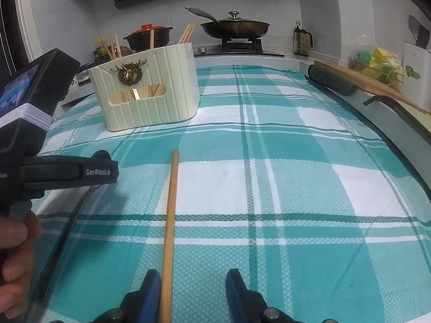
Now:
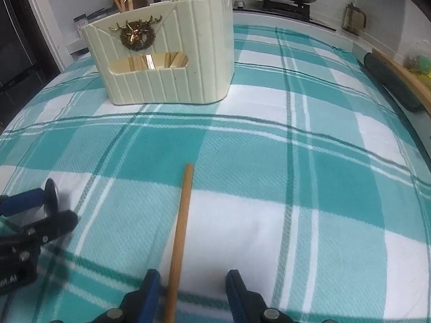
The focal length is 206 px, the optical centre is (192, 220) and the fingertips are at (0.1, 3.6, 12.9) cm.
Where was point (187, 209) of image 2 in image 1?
[177, 170]
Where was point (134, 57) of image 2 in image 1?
[125, 92]
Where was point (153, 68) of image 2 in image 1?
[140, 99]
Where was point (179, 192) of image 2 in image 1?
[169, 164]
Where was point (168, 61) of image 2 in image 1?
[151, 92]
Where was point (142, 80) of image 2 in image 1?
[133, 108]
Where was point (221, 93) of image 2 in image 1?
[191, 113]
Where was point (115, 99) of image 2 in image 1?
[112, 126]
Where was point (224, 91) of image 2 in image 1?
[193, 112]
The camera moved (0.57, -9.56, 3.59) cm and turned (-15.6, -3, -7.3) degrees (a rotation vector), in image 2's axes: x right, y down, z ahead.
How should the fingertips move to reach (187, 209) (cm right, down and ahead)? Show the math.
Match in image 1: (177, 170)
Lens distortion: small
With the camera's turn undone = (177, 170) rotated by (15.6, 3, 7.3) degrees = (198, 104)
Parallax in y = 104 − 209 = -105 px
Pixels from centre = 104 − 220 = -116 px
Depth = (focal length × move down − pixels from centre × move ahead) ÷ parallax = (206 × (-9.56) − (-116) × 3.59) ÷ (-105) = (-1969.36 − (-416.44)) ÷ (-105) = -1552.92 ÷ (-105) = 14.8 cm
Right of the camera = (x − centre x) × depth ÷ focal length = (187 − 192) × 14.8 ÷ 206 = -0.4 cm
Down from the camera = (y − centre y) × depth ÷ focal length = (209 − 220) × 14.8 ÷ 206 = -0.8 cm
From the fingertips = (right, down, depth) − fingertips = (-0.4, -0.8, 14.8) − (0.1, 3.6, 12.9) = (-0.5, -4.4, 1.9) cm
Between the fingers? no
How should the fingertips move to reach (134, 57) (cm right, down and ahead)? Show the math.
Match in image 1: (125, 92)
Lens distortion: significant, but it mostly cancels in the depth
With the camera's turn undone = (125, 92) rotated by (15.6, 3, 7.3) degrees = (146, -11)
Parallax in y = -11 − 57 = -68 px
Pixels from centre = -11 − 220 = -231 px
Depth = (focal length × move down − pixels from centre × move ahead) ÷ parallax = (206 × (-9.56) − (-231) × 3.59) ÷ (-68) = (-1969.36 − (-829.29)) ÷ (-68) = -1140.07 ÷ (-68) = 16.8 cm
Right of the camera ≈ -6.4 cm
Down from the camera ≈ -18.0 cm
From the fingertips = (right, down, depth) − fingertips = (-6.4, -18.0, 16.8) − (0.1, 3.6, 12.9) = (-6.5, -21.6, 3.9) cm
Between the fingers? no
